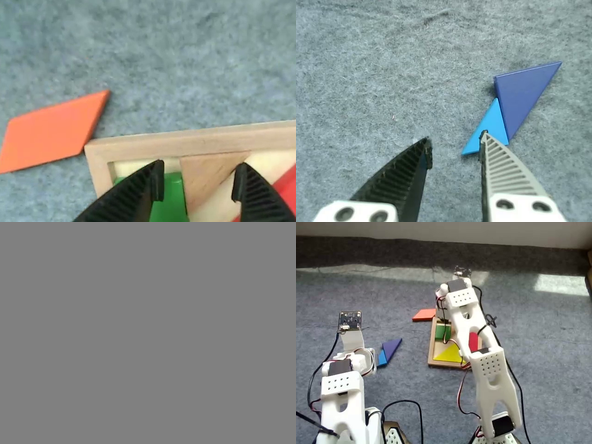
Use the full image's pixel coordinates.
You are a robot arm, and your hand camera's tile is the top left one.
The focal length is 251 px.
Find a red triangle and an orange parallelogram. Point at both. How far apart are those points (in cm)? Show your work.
Red triangle: at (288, 190), depth ≈ 12.3 cm
Orange parallelogram: at (51, 132), depth ≈ 12.1 cm
Difference across the image ≈ 11.7 cm
Depth difference = 12.3 - 12.1 = 0.2 cm
Straight-line distance = √(difference across the image² + depth difference²) = √(11.7² + 0.2²) = 11.7 cm
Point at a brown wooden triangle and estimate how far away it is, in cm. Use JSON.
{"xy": [209, 173], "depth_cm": 12.5}
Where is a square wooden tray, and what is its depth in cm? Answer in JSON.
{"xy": [218, 139], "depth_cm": 11.8}
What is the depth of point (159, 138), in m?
0.122
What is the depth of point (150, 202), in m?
0.109
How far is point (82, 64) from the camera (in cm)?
11.6
